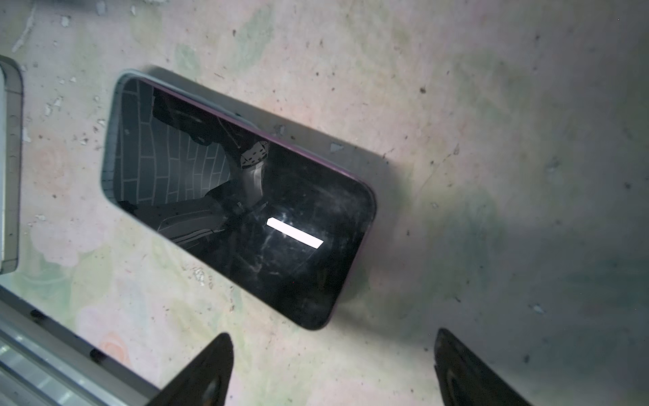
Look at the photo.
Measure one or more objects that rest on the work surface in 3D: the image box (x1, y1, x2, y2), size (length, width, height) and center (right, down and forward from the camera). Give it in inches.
1. black smartphone: [102, 71, 376, 330], [6.1, 2.9, 0.7], [-2.2, -0.2, 4.8] in

